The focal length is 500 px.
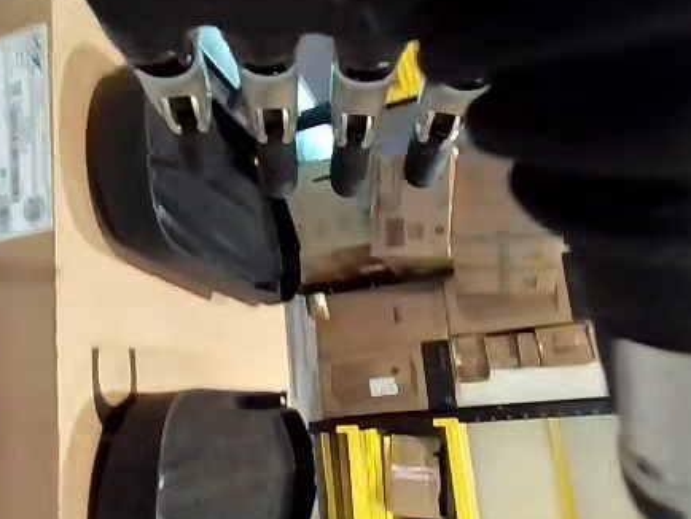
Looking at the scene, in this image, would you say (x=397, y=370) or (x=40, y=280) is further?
(x=397, y=370)

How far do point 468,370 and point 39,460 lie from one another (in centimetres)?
166.8

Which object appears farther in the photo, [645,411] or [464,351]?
[464,351]

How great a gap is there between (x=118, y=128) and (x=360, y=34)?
0.292m

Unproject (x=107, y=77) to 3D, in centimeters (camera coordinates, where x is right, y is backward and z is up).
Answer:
(-16.7, -35.3, 12.7)

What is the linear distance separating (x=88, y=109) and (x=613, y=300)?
1.148 feet

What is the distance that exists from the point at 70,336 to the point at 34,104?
0.488 feet

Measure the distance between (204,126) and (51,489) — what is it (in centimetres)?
23.5

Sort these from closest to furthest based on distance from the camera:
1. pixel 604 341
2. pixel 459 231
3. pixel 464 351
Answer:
pixel 604 341
pixel 459 231
pixel 464 351

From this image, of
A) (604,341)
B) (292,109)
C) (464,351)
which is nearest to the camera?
(604,341)

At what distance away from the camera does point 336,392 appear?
6.173 feet

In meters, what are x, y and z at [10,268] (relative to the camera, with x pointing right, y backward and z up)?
(-0.206, -0.294, -0.005)

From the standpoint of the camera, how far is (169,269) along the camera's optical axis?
38.1 cm

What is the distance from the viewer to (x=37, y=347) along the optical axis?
278mm

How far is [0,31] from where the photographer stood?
32.8 cm

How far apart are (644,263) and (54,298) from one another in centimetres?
29.9

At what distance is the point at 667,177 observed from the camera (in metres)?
0.067

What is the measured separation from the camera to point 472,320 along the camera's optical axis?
181.8 centimetres

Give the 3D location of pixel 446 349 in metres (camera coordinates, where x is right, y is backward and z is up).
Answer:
(0.369, -1.802, -0.332)

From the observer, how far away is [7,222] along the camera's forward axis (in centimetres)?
30.1

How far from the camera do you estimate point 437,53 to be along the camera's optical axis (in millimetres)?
75

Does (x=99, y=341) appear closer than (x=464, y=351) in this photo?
Yes

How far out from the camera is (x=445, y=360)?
5.890 feet
